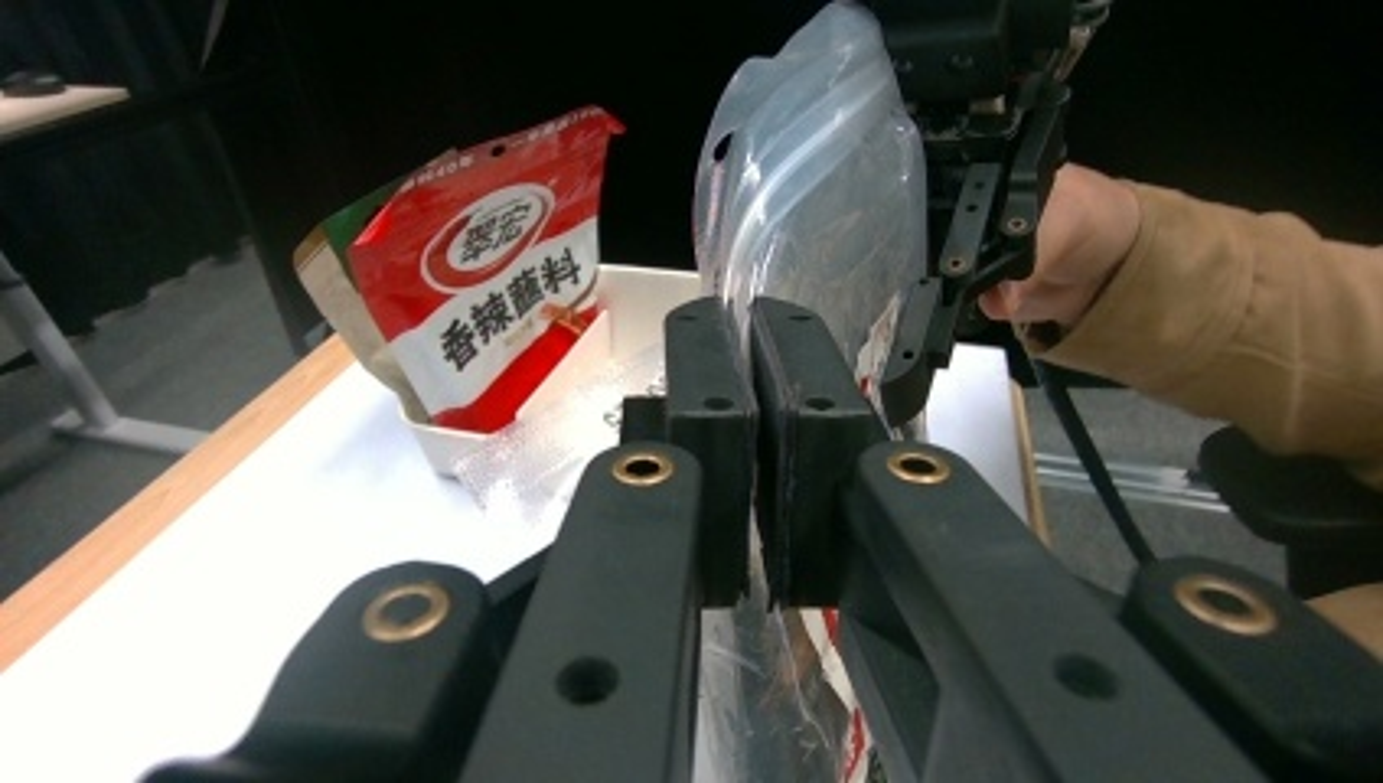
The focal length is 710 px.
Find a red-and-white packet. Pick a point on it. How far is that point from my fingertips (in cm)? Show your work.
Where the fingertips would meet: pixel (722, 361), depth ≈ 10.8 cm
Red-and-white packet: pixel (477, 249), depth ≈ 39.0 cm
Ahead = object depth - fingertip depth = 39.0 - 10.8 = 28.2 cm
Right of the fingertips ≈ -12.2 cm
Down from the fingertips ≈ -7.4 cm
Total distance = sqrt(ahead^2 + right^2 + down^2) = sqrt(28.2^2 + (-12.2)^2 + (-7.4)^2) = 31.6 cm
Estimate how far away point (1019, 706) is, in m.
0.048
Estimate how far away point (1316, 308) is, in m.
0.292
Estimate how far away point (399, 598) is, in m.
0.061
